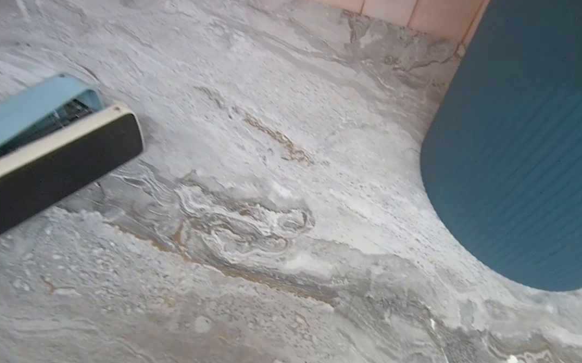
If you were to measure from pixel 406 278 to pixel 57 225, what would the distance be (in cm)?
24.2

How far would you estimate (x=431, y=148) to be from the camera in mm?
307

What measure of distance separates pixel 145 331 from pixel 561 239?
0.263m

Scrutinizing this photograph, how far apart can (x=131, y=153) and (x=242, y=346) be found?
0.156 m

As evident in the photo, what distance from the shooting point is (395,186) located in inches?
12.38

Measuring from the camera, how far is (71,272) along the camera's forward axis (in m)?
0.235

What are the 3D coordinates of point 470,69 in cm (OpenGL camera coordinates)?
(12.4, 7.0, -25.5)

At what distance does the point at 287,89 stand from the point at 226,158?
10.0cm

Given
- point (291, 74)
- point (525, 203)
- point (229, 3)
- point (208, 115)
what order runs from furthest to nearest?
point (229, 3), point (291, 74), point (208, 115), point (525, 203)

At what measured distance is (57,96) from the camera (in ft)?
0.890

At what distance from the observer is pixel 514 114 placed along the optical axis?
0.212m

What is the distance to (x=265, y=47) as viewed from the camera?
1.305 feet

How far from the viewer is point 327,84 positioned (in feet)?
1.243

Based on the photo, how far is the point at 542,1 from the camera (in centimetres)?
19.2

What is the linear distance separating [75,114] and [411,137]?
0.908 ft

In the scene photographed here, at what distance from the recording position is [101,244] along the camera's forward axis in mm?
248

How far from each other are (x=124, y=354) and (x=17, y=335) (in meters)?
0.059

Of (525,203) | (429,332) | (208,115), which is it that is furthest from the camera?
(208,115)

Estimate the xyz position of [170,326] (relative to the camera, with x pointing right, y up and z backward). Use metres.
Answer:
(-0.073, -0.085, -0.221)

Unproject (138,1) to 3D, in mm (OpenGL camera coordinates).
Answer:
(-148, 162, -406)

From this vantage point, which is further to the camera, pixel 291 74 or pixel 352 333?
pixel 291 74

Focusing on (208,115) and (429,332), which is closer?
(429,332)

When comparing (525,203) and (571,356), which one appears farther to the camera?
(571,356)
